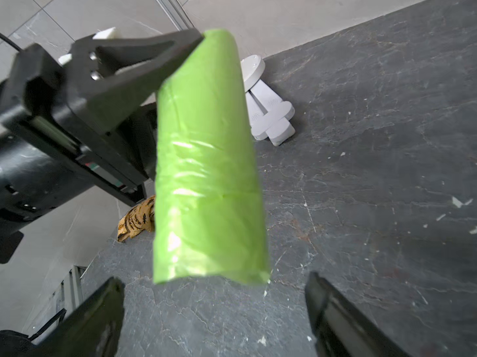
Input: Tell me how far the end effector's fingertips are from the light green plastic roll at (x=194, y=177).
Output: 1.8 in
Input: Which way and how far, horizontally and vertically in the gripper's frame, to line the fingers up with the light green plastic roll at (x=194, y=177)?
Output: 0.4 in left and 1.6 in up
